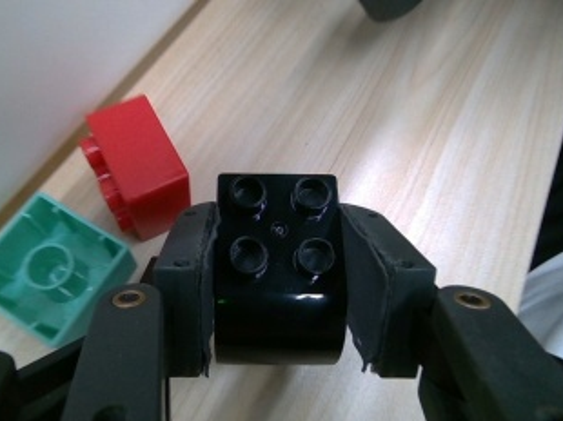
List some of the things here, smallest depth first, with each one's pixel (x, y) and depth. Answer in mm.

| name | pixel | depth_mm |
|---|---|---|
| black plastic object | [391, 283] | 81 |
| black plastic object | [182, 271] | 83 |
| black plastic object | [280, 282] | 96 |
| red toy brick | [142, 178] | 107 |

